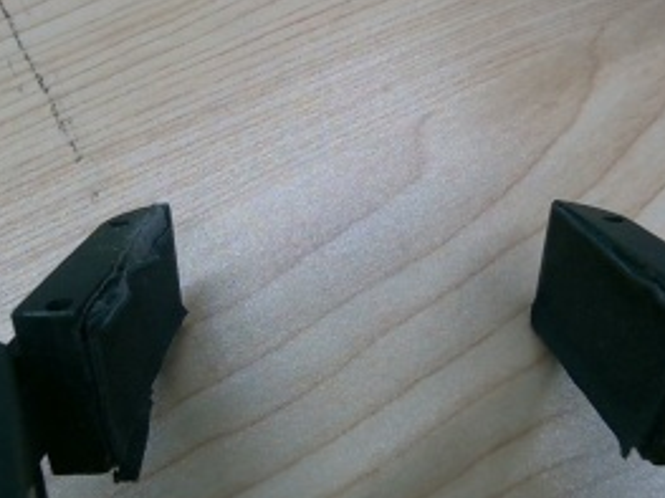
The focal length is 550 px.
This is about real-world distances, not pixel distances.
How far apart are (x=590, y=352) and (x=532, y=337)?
0.078ft

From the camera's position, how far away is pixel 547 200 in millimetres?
119

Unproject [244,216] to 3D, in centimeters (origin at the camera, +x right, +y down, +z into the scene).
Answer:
(-1.9, -0.7, 11.5)

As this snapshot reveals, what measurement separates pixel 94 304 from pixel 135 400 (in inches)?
0.67

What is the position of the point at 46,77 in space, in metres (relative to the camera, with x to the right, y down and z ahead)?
(-0.068, -0.041, 0.130)

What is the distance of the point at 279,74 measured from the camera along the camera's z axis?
0.13 meters

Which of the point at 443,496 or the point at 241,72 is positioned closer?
the point at 443,496

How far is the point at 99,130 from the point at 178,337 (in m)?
0.05

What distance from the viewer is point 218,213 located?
0.12 m

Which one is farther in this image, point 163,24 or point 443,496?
point 163,24

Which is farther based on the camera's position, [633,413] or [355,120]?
[355,120]

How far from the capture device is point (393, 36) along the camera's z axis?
13.8cm

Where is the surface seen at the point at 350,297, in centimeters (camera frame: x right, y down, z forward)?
(0.3, 0.9, 10.8)

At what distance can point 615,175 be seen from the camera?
0.12 metres

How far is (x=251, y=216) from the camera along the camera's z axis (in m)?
0.12

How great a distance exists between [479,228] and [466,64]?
4.5 centimetres

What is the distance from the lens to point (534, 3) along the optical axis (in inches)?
5.70

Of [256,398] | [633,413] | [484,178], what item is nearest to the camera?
[633,413]

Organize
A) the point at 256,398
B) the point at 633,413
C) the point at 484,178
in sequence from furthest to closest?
the point at 484,178
the point at 256,398
the point at 633,413

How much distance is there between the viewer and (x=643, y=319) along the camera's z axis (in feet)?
0.23

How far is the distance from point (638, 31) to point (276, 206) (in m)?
0.10

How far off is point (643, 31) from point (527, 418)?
106 millimetres

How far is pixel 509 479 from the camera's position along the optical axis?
9.4 centimetres
